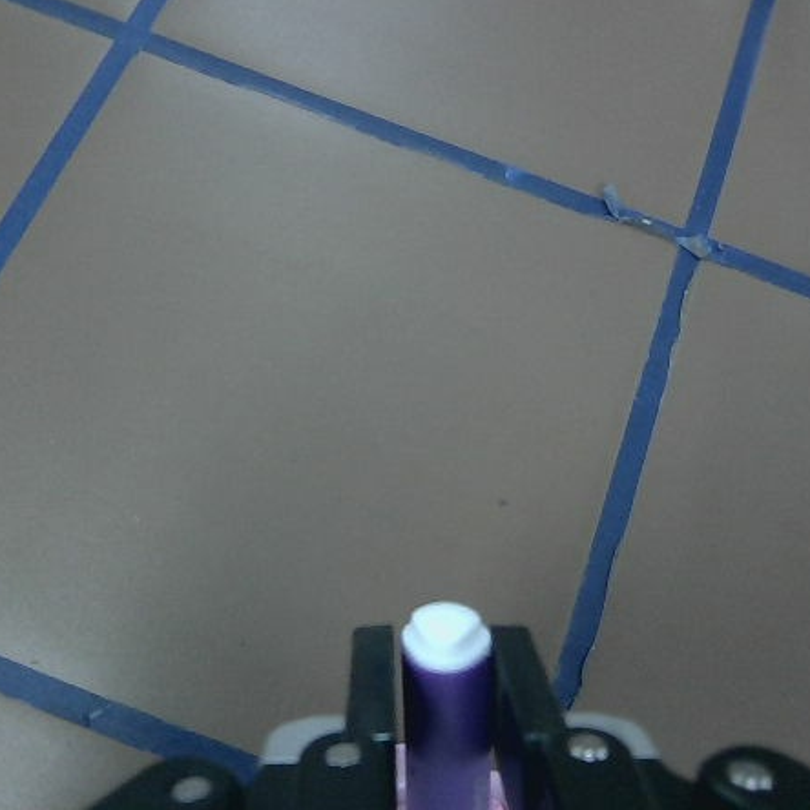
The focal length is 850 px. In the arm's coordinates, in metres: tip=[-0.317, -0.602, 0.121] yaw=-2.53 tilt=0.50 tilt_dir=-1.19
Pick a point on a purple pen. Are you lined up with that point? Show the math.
Purple pen: pixel (446, 635)
Where the gripper would land: (440, 678)
Offset right in the picture ≈ -0.003 m
Offset up in the picture ≈ 0.007 m
Picture right, in the arm's axes = (cos(yaw), sin(yaw)) = (cos(-2.53), sin(-2.53)) = (-0.819, -0.574)
Picture up, in the arm's axes = (-sin(yaw), cos(yaw)) = (0.574, -0.819)
Move = offset right · picture right + offset up · picture up = -0.003 · (-0.819, -0.574) + 0.007 · (0.574, -0.819) = (0.006, -0.004) m
Goal = tip + move = (-0.317, -0.602) + (0.006, -0.004) = (-0.311, -0.606) m
Length of the move = √(0.006² + (-0.004)²) = 0.007 m
Lined up (within 0.02 m)? 0.007 < 0.02, so yes
